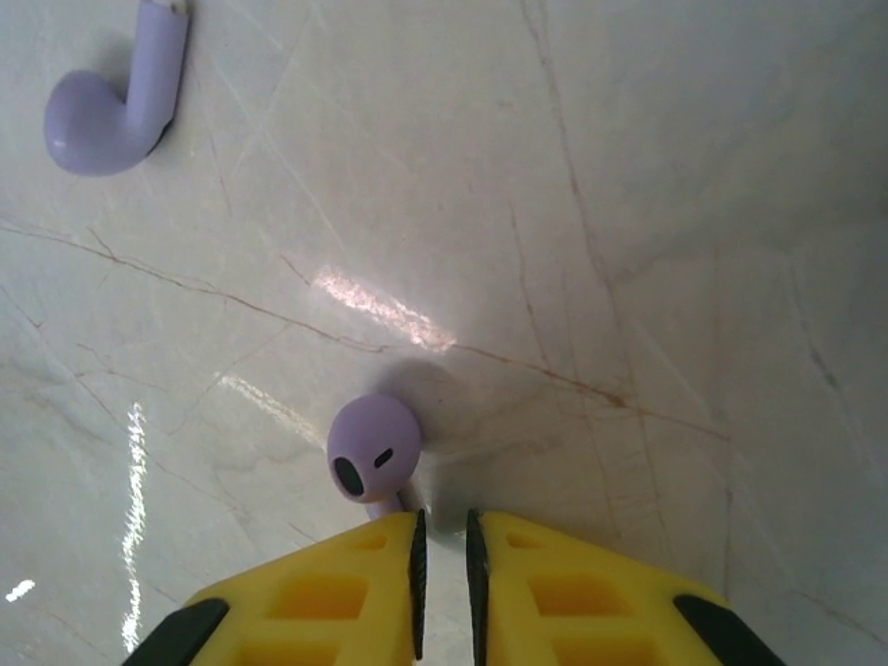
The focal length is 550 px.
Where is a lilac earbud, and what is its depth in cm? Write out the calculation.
Location: (97, 135)
Edge pixels: (57, 163), (186, 36)
Span in pixels = √((186 − 57)² + (163 − 36)²) = 181 px
Actual span ≈ 2.8 cm
Depth = focal length × actual span ÷ span in pixels = 550 × 2.8 ÷ 181 = 8.5 cm
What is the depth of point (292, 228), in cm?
8.5
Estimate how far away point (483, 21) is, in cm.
6.2
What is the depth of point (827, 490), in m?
0.07
